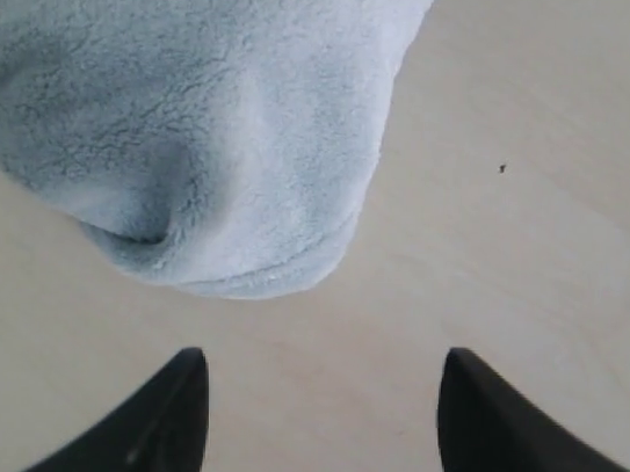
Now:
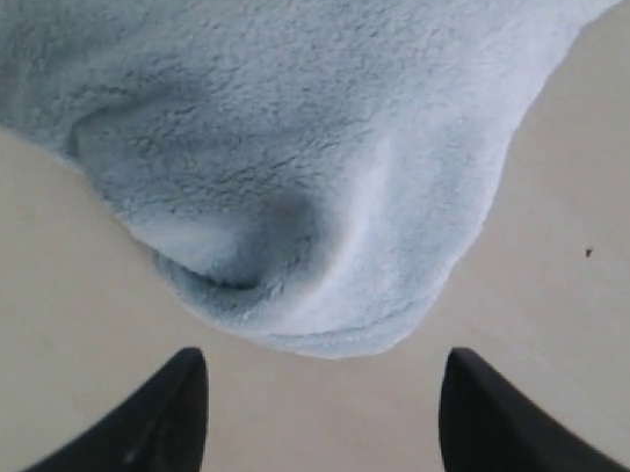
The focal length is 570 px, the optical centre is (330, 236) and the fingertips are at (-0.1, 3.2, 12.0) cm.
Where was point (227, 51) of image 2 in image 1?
[79, 9]
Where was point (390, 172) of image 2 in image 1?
[264, 108]
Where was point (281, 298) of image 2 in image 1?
[185, 243]
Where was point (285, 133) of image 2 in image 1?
[149, 82]
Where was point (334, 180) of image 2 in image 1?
[201, 120]
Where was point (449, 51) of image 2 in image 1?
out of view
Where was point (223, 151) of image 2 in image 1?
[95, 107]
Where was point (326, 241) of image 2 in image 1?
[209, 181]
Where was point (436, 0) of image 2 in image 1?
out of view
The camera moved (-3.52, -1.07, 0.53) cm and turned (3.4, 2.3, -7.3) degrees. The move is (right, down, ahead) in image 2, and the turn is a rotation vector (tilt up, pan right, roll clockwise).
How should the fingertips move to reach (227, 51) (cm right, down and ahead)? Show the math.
In image 1: (79, 9)
Lens distortion: small
Corrected for the turn = (79, 9) rotated by (-3.4, -2.3, 7.3) degrees = (86, 13)
Disparity in x = 86 − 227 = -141 px
Pixels from centre = 86 − 330 = -244 px
Depth = (focal length × move right − pixels from centre × move ahead) ÷ disparity = (570 × (-3.52) − (-244) × 0.53) ÷ (-141) = (-2006.4 − (-129.32)) ÷ (-141) = -1877.08 ÷ (-141) = 13.3 cm
Right of the camera = (x − centre x) × depth ÷ focal length = (227 − 330) × 13.3 ÷ 570 = -2.4 cm
Down from the camera = (y − centre y) × depth ÷ focal length = (51 − 236) × 13.3 ÷ 570 = -4.3 cm
From the fingertips = (right, down, depth) − fingertips = (-2.4, -4.3, 13.3) − (-0.1, 3.2, 12.0) = (-2.3, -7.5, 1.3) cm
Between the fingers? no
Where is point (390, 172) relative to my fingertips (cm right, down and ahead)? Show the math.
In image 1: (264, 108)
Lens distortion: small
Corrected for the turn = (264, 108) rotated by (-3.4, -2.3, 7.3) degrees = (256, 134)
Disparity in x = 256 − 390 = -134 px
Pixels from centre = 256 − 330 = -74 px
Depth = (focal length × move right − pixels from centre × move ahead) ÷ disparity = (570 × (-3.52) − (-74) × 0.53) ÷ (-134) = (-2006.4 − (-39.22)) ÷ (-134) = -1967.18 ÷ (-134) = 14.7 cm
Right of the camera = (x − centre x) × depth ÷ focal length = (390 − 330) × 14.7 ÷ 570 = 1.5 cm
Down from the camera = (y − centre y) × depth ÷ focal length = (172 − 236) × 14.7 ÷ 570 = -1.7 cm
From the fingertips = (right, down, depth) − fingertips = (1.5, -1.7, 14.7) − (-0.1, 3.2, 12.0) = (1.6, -4.9, 2.7) cm
Between the fingers? no
